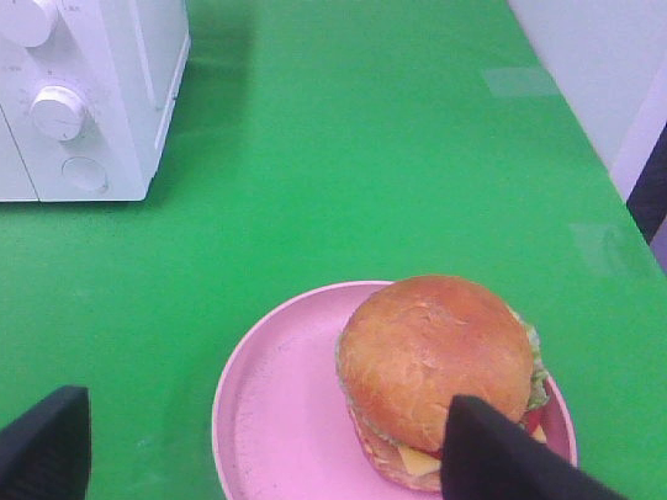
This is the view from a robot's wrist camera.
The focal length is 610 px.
**Question:** Lateral offset, tool tip to the burger at [439, 376]? Roughly is fine.
**Answer:** Right by 8cm.

**Question:** Quick check: fingertips to the pink plate at [273, 457], along the approach axis, how far? Roughly is fine.
**Answer:** 20cm.

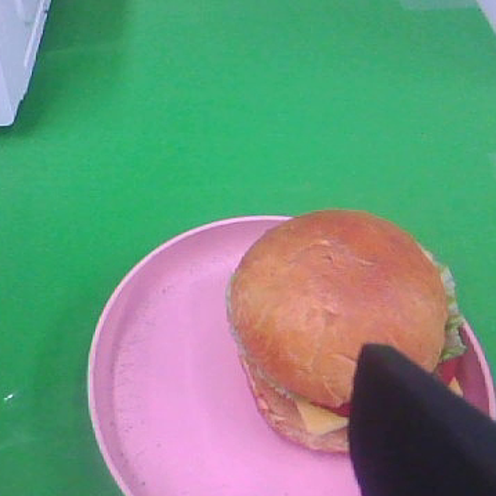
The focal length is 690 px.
**Question:** Lateral offset, tool tip to the burger at [339, 310]? Roughly is fine.
**Answer:** Right by 8cm.

**Question:** Quick check: fingertips to the burger at [339, 310], along the approach axis, how far? Roughly is fine.
**Answer:** 16cm.

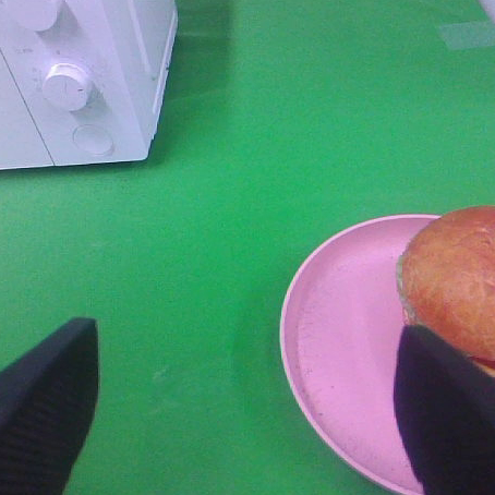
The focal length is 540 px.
**Question:** Lateral offset, tool tip to the pink plate at [339, 337]? Roughly is fine.
**Answer:** Right by 7cm.

**Question:** Quick check: fingertips to the burger at [492, 276], along the approach axis, how far? Roughly is fine.
**Answer:** 16cm.

